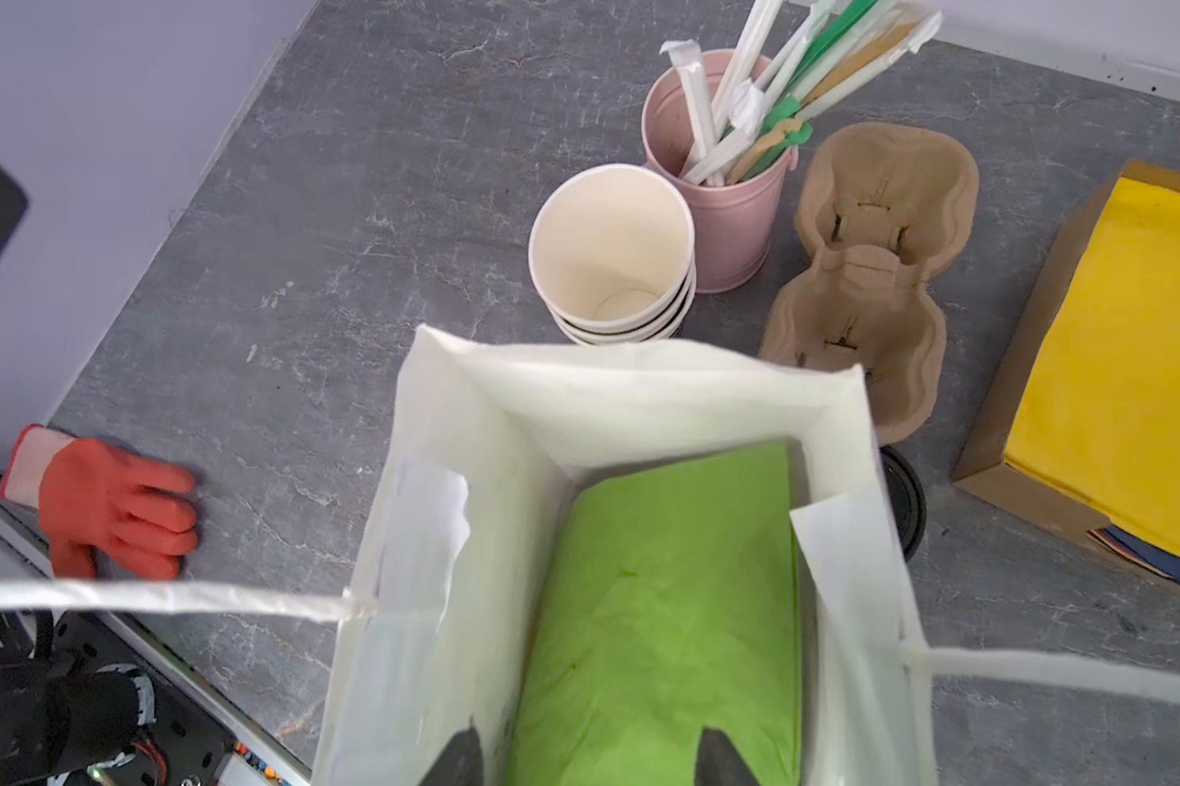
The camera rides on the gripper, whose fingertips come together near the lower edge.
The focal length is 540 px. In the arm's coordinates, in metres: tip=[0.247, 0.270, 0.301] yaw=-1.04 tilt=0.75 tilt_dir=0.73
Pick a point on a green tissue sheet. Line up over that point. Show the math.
Green tissue sheet: pixel (666, 562)
Going straight down, the gripper lands at: (659, 651)
Error right in the picture ~ 0.014 m
Error up in the picture ~ 0.038 m
Picture right, in the arm's axes = (cos(yaw), sin(yaw)) = (cos(-1.04), sin(-1.04)) = (0.506, -0.862)
Picture up, in the arm's axes = (-sin(yaw), cos(yaw)) = (0.862, 0.506)
Move = error right * picture right + error up * picture up = 0.014 * (0.506, -0.862) + 0.038 * (0.862, 0.506) = (0.040, 0.007) m
Goal = tip + move = (0.247, 0.270) + (0.040, 0.007) = (0.287, 0.277) m
Distance to move = sqrt(0.040**2 + 0.007**2) = 0.041 m
Lined up before moving (within 0.02 m)? 0.041 >= 0.02, so no
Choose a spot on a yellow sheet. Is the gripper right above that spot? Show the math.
Yellow sheet: pixel (1179, 413)
Going straight down, the gripper lands at: (659, 651)
Error right in the picture ~ 0.302 m
Error up in the picture ~ 0.124 m
Picture right, in the arm's axes = (cos(yaw), sin(yaw)) = (cos(-1.04), sin(-1.04)) = (0.506, -0.862)
Picture up, in the arm's axes = (-sin(yaw), cos(yaw)) = (0.862, 0.506)
Move = error right * picture right + error up * picture up = 0.302 * (0.506, -0.862) + 0.124 * (0.862, 0.506) = (0.260, -0.198) m
Goal = tip + move = (0.247, 0.270) + (0.260, -0.198) = (0.507, 0.072) m
Distance to move = sqrt(0.260**2 + (-0.198)**2) = 0.327 m
Lined up (within 0.02 m)? 0.327 >= 0.02, so no
